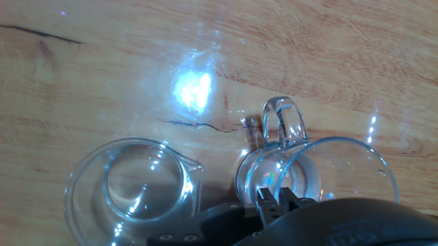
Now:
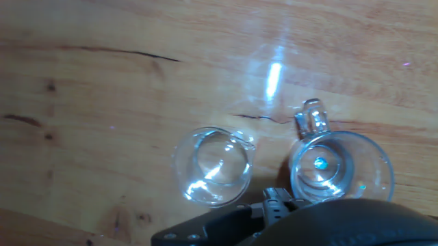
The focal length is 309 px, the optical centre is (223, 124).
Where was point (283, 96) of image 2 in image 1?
[228, 97]
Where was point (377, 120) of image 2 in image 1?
[335, 127]
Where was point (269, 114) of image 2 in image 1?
[211, 120]
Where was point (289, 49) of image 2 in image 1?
[235, 37]
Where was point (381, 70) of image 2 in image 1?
[338, 69]
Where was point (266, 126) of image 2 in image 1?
[206, 136]
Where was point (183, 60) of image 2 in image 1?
[87, 42]
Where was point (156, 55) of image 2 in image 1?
[44, 33]
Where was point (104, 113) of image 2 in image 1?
out of view
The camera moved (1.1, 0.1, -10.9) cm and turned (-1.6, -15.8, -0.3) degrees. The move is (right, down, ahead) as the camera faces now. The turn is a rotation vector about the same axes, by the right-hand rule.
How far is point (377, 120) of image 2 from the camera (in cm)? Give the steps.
In image 1: (335, 127)
Lens distortion: small
With the camera's turn undone = (335, 127) rotated by (1.6, 15.8, 0.3) degrees = (445, 119)
Shift in x = 445 - 377 = 68 px
Pixels from centre = 445 - 223 = 222 px
Depth = (focal length * move right - pixels from centre * move ahead) / shift = (309 * 1.1 - 222 * (-10.9)) / 68 = (339.9 - (-2419.8)) / 68 = 2759.7 / 68 = 40.6 cm
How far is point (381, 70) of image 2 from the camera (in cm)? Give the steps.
In image 1: (338, 69)
Lens distortion: small
With the camera's turn undone = (338, 69) rotated by (1.6, 15.8, 0.3) degrees = (451, 51)
Shift in x = 451 - 381 = 70 px
Pixels from centre = 451 - 223 = 228 px
Depth = (focal length * move right - pixels from centre * move ahead) / shift = (309 * 1.1 - 228 * (-10.9)) / 70 = (339.9 - (-2485.2)) / 70 = 2825.1 / 70 = 40.4 cm
